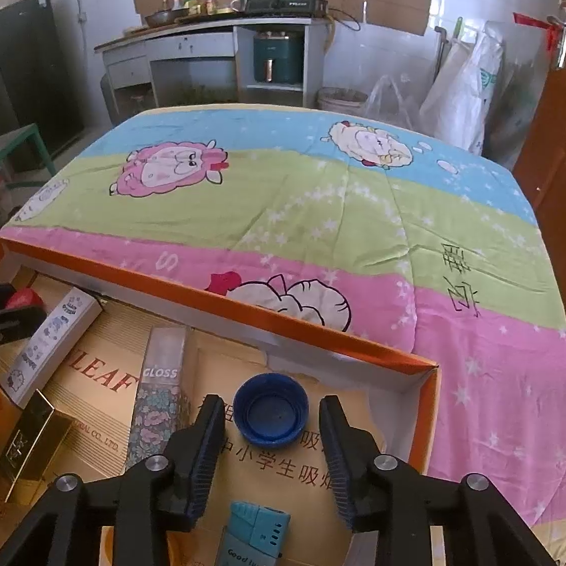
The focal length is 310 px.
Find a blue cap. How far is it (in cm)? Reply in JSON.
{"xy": [270, 406], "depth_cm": 12.7}
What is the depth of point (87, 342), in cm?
14.9
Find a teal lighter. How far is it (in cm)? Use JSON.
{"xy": [253, 536], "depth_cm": 9.1}
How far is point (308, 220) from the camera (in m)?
0.199
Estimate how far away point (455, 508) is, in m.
0.060
